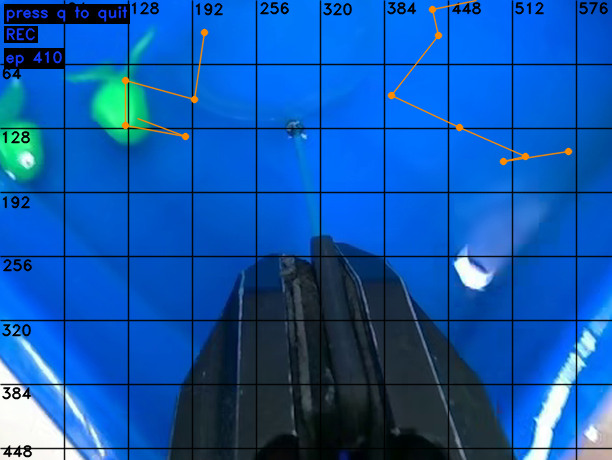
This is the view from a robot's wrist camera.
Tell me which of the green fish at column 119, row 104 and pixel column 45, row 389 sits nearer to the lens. pixel column 45, row 389
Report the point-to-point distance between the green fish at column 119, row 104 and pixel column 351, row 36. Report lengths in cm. roughly 7.5 cm
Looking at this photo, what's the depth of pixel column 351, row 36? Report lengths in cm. roughly 16.3 cm
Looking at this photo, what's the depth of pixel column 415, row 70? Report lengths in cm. roughly 15.8 cm
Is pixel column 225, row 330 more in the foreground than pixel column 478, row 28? yes
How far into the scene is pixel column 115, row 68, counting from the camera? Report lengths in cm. roughly 16.8 cm
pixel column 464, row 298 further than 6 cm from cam yes
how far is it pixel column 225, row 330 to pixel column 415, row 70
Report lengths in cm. roughly 11.6 cm
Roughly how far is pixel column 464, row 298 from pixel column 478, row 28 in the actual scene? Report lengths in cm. roughly 8.3 cm
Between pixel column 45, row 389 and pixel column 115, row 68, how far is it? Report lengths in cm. roughly 11.4 cm
